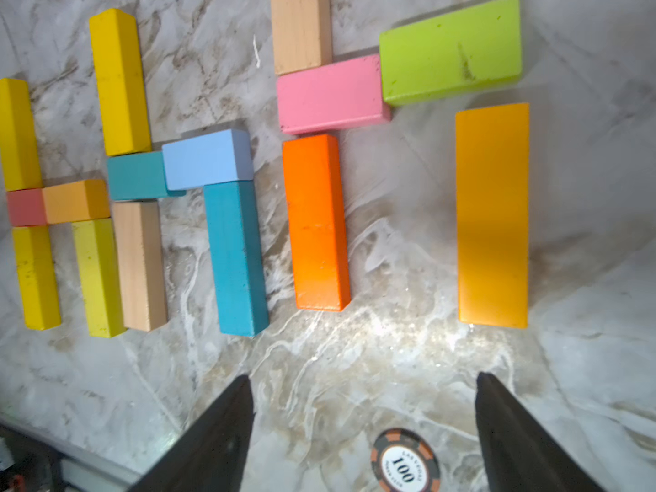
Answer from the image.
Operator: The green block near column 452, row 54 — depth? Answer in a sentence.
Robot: The depth of the green block near column 452, row 54 is 13.6 cm.
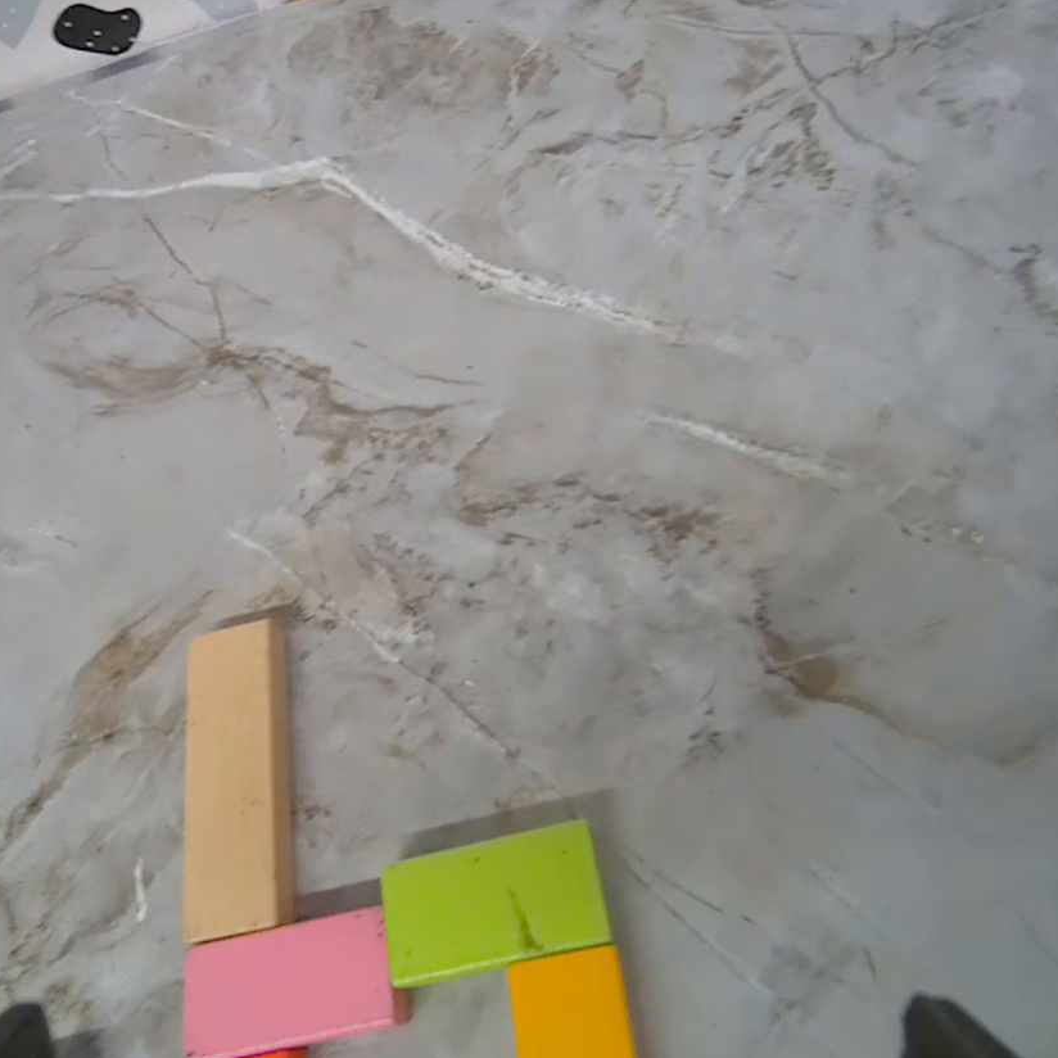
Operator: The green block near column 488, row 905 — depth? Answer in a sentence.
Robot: The depth of the green block near column 488, row 905 is 23.4 cm.
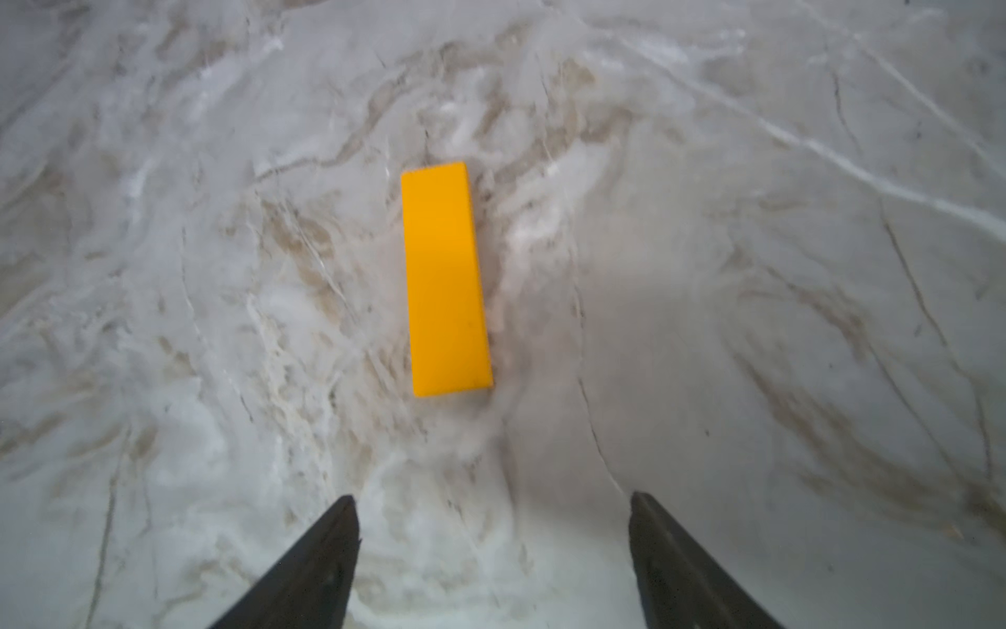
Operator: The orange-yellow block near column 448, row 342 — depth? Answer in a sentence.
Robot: The depth of the orange-yellow block near column 448, row 342 is 13.4 cm.
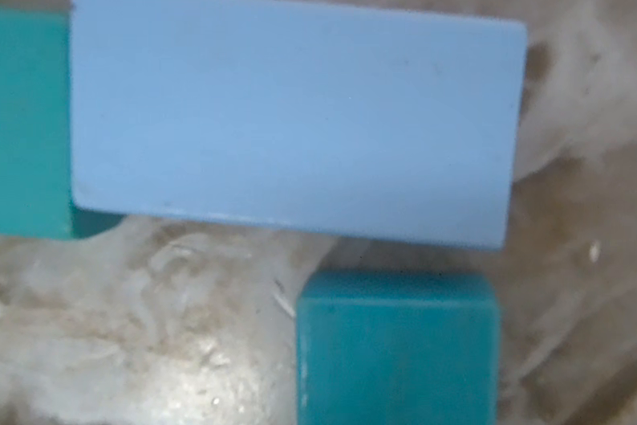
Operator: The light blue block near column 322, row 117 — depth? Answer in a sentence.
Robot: The depth of the light blue block near column 322, row 117 is 7.2 cm.
